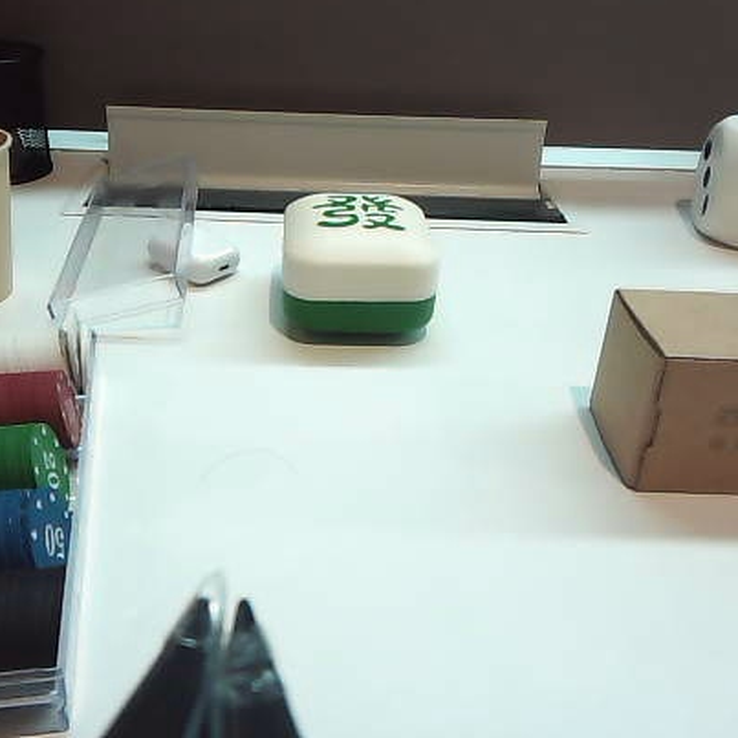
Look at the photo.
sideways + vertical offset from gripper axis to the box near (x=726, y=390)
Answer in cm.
Right by 18.2cm, then down by 11.9cm
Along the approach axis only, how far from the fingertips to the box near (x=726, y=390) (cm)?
21.8cm
